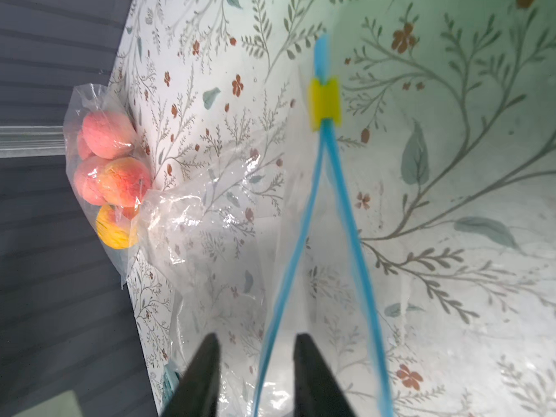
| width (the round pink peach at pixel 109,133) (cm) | 7.8 |
